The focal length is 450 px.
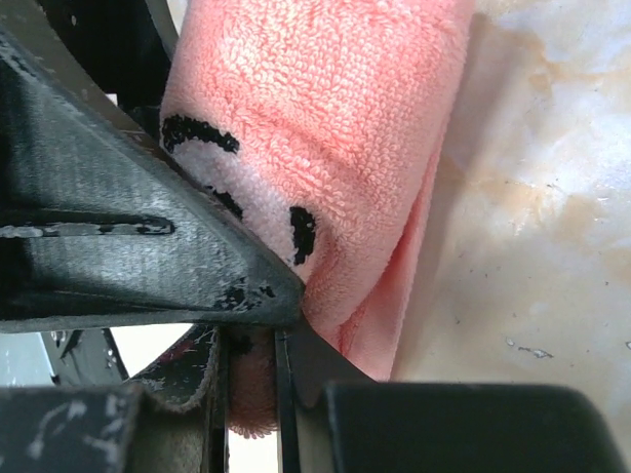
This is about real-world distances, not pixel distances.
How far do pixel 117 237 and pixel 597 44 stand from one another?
0.372 ft

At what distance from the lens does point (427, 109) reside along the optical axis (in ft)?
0.36

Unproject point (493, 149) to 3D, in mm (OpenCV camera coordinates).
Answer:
(45, -22, 118)

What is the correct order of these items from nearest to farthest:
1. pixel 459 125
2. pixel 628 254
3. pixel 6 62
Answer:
pixel 6 62, pixel 628 254, pixel 459 125

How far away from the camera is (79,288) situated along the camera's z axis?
0.337ft

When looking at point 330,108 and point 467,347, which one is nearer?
point 330,108

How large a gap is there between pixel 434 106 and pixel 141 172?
0.234 ft

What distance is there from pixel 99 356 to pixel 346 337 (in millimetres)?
241

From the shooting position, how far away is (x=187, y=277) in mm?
99

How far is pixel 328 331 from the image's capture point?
0.13 metres

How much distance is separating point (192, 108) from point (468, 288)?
87mm

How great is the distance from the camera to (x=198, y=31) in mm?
100

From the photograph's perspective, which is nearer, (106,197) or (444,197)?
(106,197)

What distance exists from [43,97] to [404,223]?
0.09 m

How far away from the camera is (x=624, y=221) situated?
102mm

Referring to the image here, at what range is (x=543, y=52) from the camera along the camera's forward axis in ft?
0.35

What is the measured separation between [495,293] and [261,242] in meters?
0.07

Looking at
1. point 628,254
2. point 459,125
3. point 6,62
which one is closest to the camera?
point 6,62

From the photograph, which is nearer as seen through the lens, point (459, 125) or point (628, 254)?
point (628, 254)

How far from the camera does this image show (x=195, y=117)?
4.07 inches

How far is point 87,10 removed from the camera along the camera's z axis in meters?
0.14

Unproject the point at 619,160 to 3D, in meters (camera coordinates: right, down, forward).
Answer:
(0.065, -0.016, 0.101)

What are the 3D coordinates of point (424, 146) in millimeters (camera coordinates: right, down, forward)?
(27, -23, 115)
